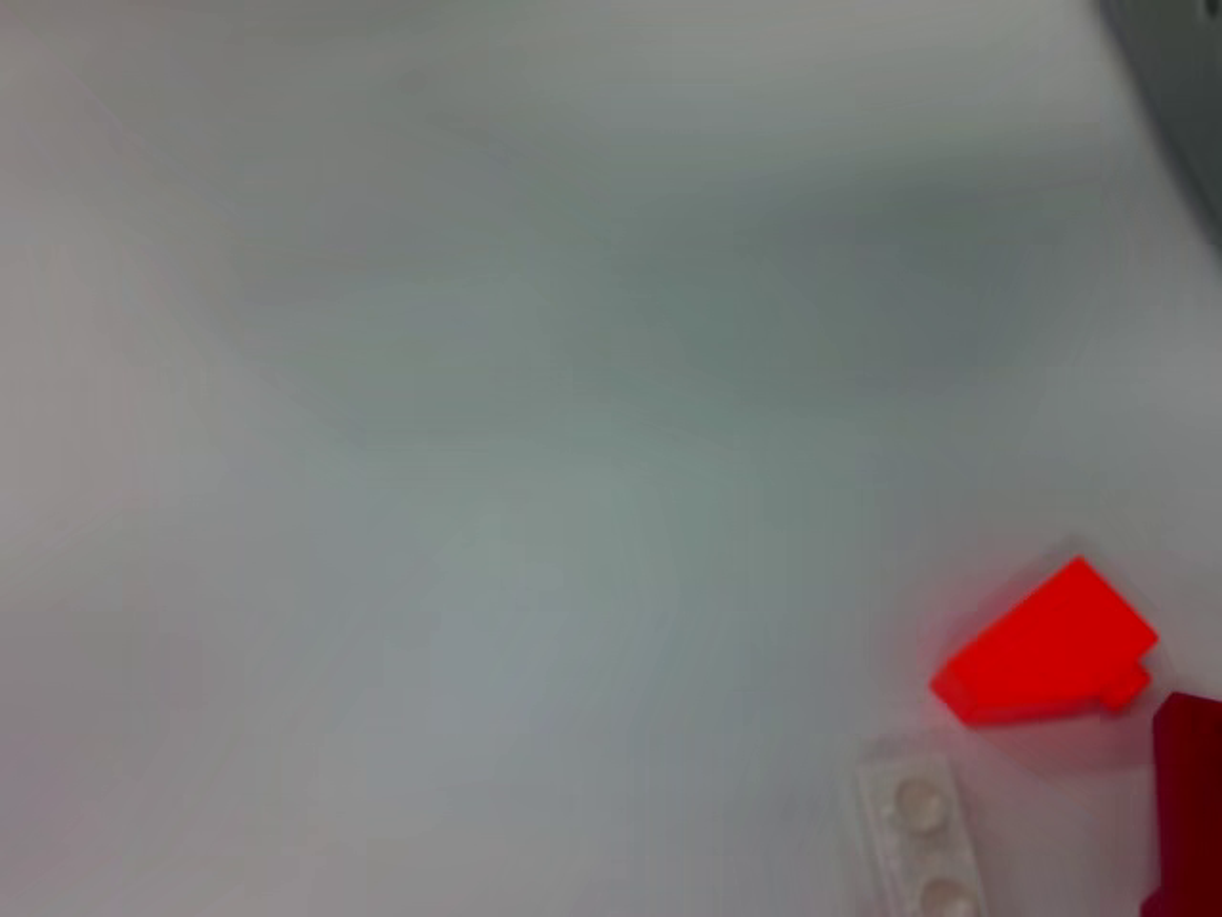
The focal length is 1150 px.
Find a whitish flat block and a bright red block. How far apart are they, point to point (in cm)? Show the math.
Whitish flat block: pixel (921, 841), depth ≈ 19.9 cm
Bright red block: pixel (1047, 644), depth ≈ 20.7 cm
Gap in the image plane ≈ 4.1 cm
Depth gap = 20.7 - 19.9 = 0.8 cm
Straight-line distance = sqrt(gap in the image plane^2 + depth gap^2) = sqrt(4.1^2 + 0.8^2) = 4.2 cm
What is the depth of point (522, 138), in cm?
27.2
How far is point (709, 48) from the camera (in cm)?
28.1
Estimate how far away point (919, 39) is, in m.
0.28
